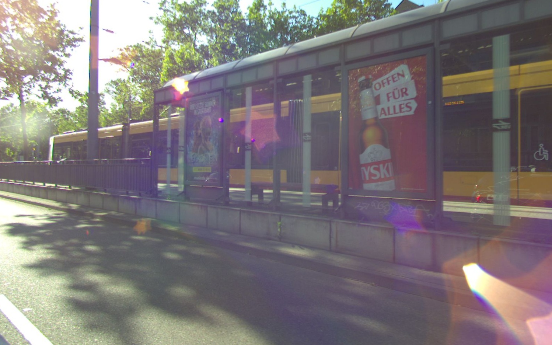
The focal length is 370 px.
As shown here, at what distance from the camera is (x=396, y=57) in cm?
481

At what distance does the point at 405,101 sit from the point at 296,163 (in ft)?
20.8

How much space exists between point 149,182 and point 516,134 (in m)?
7.80

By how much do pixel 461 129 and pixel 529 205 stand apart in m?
2.48

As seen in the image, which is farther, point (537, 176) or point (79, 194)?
point (79, 194)

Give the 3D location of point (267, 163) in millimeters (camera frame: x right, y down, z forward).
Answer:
(-256, -269, 11683)

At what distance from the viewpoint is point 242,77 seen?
6.98 meters

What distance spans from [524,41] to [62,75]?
847 inches

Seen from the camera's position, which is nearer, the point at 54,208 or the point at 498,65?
the point at 498,65

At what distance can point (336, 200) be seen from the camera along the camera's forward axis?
6243 millimetres

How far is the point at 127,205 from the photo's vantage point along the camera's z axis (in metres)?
9.60

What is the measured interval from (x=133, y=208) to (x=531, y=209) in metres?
8.43

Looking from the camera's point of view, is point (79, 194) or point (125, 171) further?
point (79, 194)

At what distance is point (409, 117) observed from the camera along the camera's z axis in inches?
184

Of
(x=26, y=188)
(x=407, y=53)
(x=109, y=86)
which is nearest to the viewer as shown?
(x=407, y=53)

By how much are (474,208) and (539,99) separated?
10.9 ft

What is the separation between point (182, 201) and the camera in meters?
7.96

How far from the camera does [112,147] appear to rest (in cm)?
1933

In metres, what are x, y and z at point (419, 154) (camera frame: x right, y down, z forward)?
(1.82, -0.22, 4.61)

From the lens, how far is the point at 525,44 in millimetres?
5294

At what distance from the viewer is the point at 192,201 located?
303 inches

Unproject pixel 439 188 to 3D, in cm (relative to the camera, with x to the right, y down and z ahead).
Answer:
(199, 18, 444)

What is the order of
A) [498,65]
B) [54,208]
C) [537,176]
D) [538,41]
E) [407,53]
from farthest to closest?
[54,208] → [537,176] → [538,41] → [407,53] → [498,65]
